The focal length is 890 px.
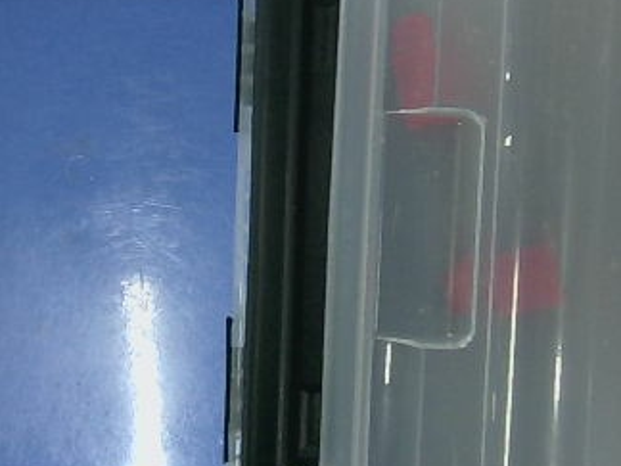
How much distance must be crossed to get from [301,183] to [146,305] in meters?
0.201

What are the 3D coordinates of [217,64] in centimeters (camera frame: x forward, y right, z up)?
(48.0, -5.0, 9.1)

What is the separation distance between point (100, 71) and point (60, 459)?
21.2 cm

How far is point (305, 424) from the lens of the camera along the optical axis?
31.9cm

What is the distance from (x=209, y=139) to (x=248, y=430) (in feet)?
0.689

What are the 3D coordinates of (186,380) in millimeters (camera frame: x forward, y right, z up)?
(487, -67, -81)

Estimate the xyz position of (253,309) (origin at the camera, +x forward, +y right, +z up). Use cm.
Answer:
(31.2, -2.0, -2.7)

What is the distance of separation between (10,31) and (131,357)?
187 mm

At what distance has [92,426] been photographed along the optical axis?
48.9cm

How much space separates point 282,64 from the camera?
30.8 centimetres

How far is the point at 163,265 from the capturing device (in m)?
0.485

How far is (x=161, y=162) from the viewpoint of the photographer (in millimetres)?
483

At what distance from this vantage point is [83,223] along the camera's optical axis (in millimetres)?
485

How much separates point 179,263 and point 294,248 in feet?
0.606

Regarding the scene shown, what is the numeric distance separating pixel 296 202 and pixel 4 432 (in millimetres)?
270

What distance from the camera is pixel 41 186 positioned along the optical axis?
48.5cm

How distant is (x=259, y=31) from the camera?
30.9 cm

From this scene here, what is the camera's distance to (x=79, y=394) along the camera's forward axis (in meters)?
0.489
